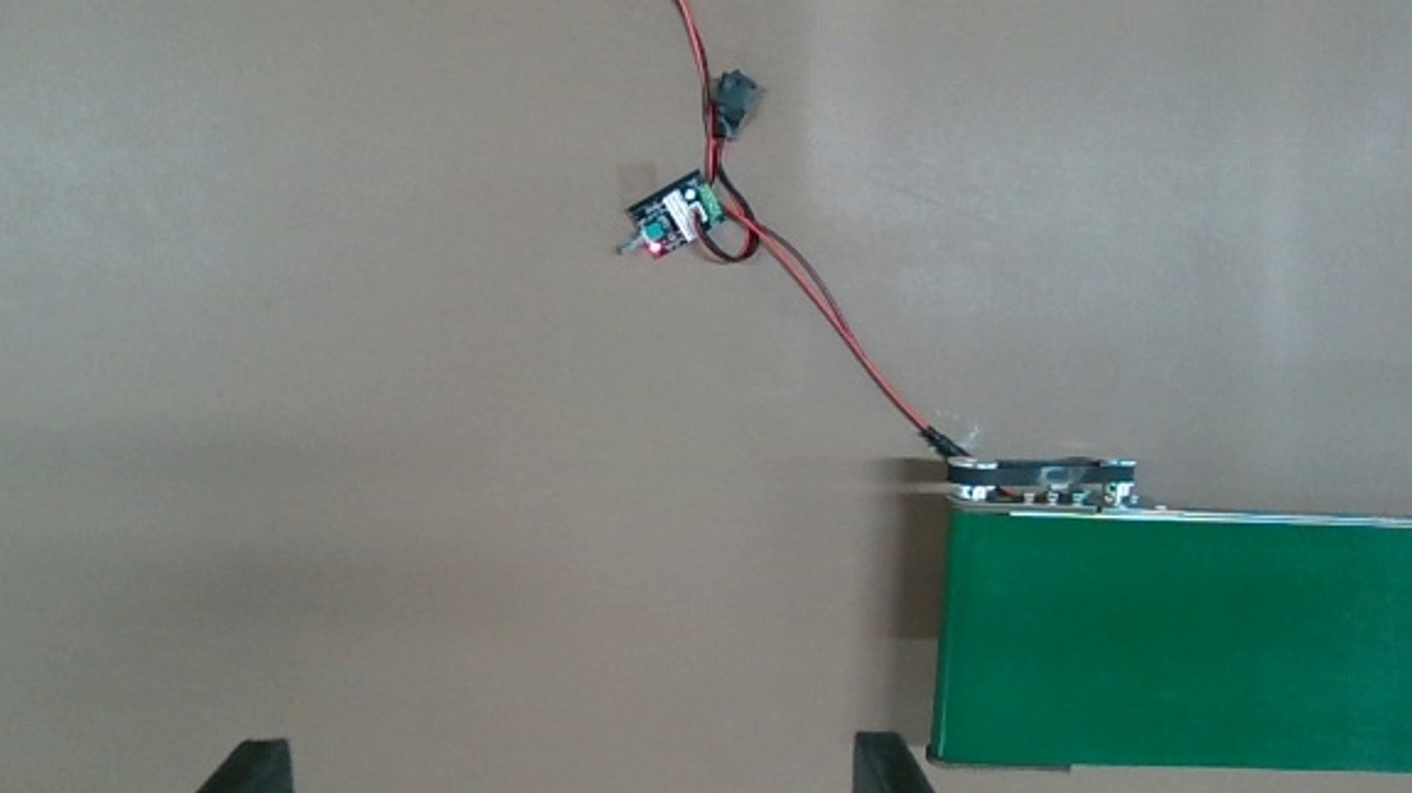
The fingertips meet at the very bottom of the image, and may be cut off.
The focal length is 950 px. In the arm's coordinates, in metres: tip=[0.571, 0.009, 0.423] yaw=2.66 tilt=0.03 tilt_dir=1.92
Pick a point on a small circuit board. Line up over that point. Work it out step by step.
Small circuit board: at (683, 209)
Going straight down, the gripper lands at: (606, 423)
Offset right in the image ≈ 0.050 m
Offset up in the image ≈ 0.129 m
Image right, in the arm's axes = (cos(yaw), sin(yaw)) = (cos(2.66), sin(2.66)) = (-0.886, 0.463)
Image up, in the arm's axes = (-sin(yaw), cos(yaw)) = (-0.463, -0.886)
Move = offset right × image right + offset up × image up = 0.050 × (-0.886, 0.463) + 0.129 × (-0.463, -0.886) = (-0.104, -0.091) m
New position = tip + move = (0.571, 0.009) + (-0.104, -0.091) = (0.467, -0.082) m
Length of the move = √((-0.104)² + (-0.091)²) = 0.138 m
Already lined up (within 0.02 m)? 0.138 ≥ 0.02, so no
